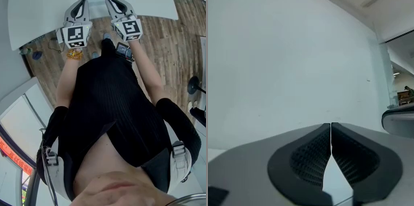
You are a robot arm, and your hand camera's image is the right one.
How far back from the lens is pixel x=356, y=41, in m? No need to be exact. The camera is 1.22 metres from pixel x=356, y=41.
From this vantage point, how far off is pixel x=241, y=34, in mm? Approximately 624 millimetres.
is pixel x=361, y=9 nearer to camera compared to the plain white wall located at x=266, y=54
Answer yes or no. no
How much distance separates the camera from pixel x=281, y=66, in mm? That's 785 millimetres.
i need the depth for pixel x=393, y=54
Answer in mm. Roughly 1982 millimetres from the viewpoint.
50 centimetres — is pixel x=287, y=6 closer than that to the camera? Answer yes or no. no
